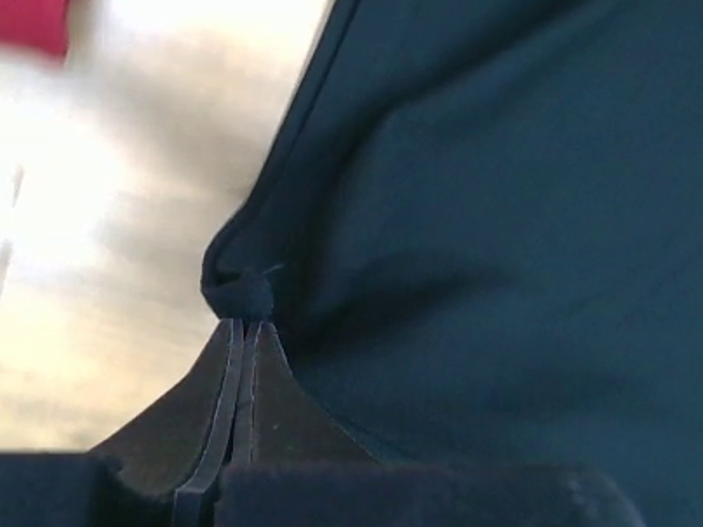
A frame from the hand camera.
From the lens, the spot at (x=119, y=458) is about 7.5 cm away.
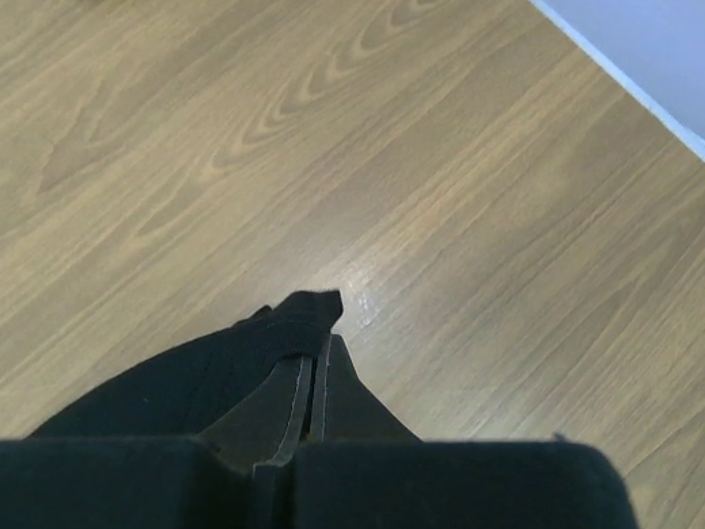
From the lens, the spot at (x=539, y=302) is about 29.9 cm away.
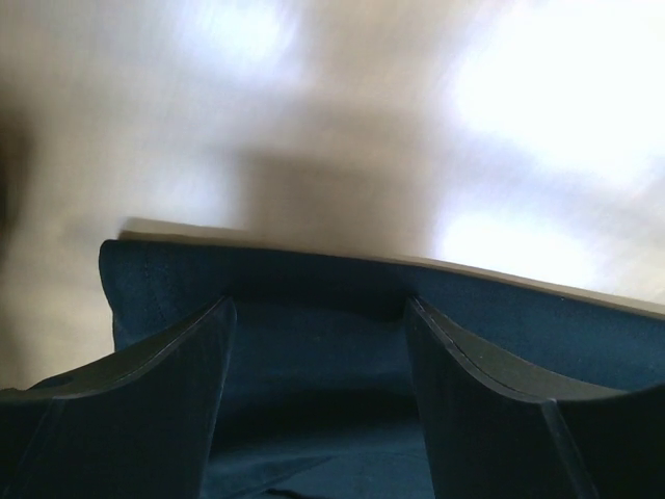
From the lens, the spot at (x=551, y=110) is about 12.0 cm away.
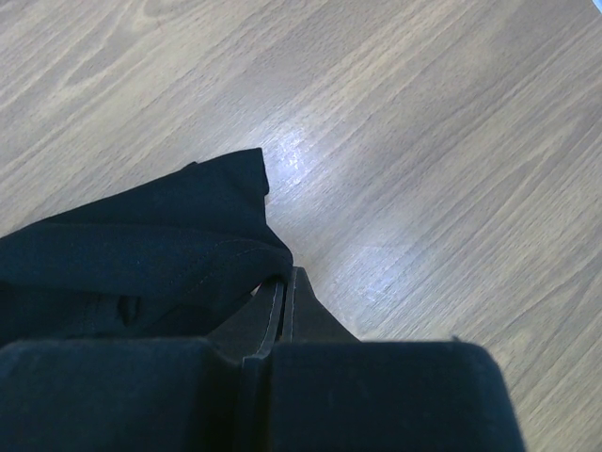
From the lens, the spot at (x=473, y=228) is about 22.4 cm away.
